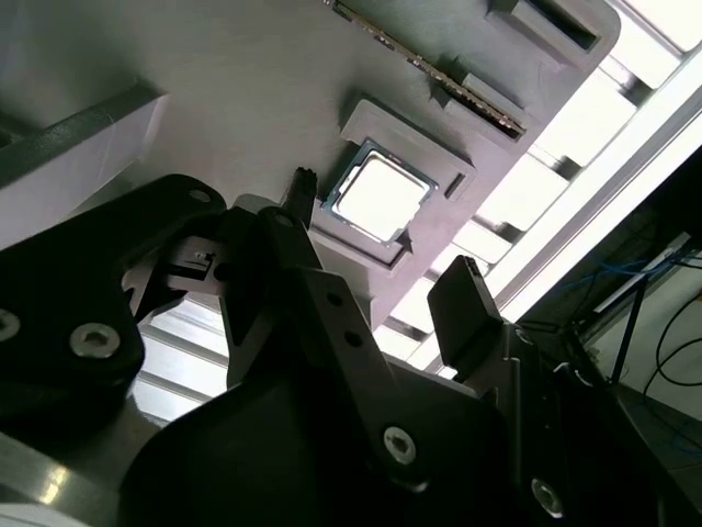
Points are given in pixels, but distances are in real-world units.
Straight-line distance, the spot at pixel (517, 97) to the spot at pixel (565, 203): 6.3 cm.
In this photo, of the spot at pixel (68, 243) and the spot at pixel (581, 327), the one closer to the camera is the spot at pixel (68, 243).
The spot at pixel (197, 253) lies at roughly 10.2 cm from the camera.
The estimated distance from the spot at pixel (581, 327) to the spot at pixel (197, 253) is 134.8 cm.
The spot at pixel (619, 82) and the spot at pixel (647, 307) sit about 121.7 cm from each other.
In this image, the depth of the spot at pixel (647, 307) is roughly 116.1 cm.
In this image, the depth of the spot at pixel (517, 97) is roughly 17.7 cm.
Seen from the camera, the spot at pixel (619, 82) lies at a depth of 18.0 cm.
